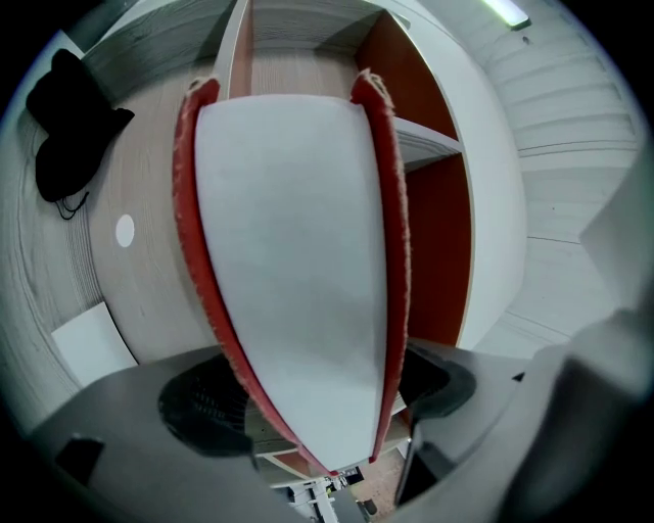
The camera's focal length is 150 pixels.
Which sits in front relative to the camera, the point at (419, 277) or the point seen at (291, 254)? The point seen at (291, 254)
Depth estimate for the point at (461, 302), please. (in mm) About 152 millimeters
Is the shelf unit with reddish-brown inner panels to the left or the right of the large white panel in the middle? The shelf unit's reddish-brown panels are to the right of the large white panel.
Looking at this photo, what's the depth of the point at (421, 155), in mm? About 139 millimeters
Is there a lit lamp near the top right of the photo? Yes, a bright light is visible near the top right.
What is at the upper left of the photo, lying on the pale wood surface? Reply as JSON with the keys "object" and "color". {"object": "soft, floppy item with a thin cord", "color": "black"}
